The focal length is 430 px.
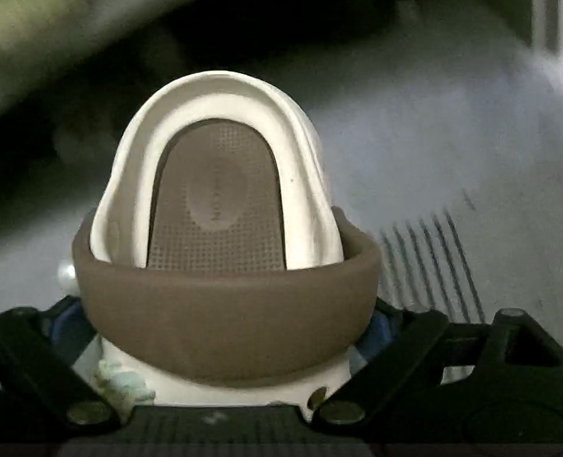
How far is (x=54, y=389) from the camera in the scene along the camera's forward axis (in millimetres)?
61

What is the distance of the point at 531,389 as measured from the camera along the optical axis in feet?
0.208

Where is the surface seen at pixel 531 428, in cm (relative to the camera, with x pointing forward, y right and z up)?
(5.4, 4.0, -3.1)

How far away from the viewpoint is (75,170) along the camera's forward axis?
418 mm

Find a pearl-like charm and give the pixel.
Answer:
(66, 274)

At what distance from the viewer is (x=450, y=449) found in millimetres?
53

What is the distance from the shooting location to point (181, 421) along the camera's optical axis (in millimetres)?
60

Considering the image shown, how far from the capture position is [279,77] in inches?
16.41

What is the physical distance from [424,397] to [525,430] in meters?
0.018

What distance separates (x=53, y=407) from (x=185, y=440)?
22 mm

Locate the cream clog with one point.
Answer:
(222, 186)

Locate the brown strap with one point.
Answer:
(222, 301)

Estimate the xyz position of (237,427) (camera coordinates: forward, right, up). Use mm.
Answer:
(59, -6, -29)

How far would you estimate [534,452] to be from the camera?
4.9 cm

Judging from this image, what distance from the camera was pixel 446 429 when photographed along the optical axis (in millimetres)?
57

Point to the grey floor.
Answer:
(471,149)
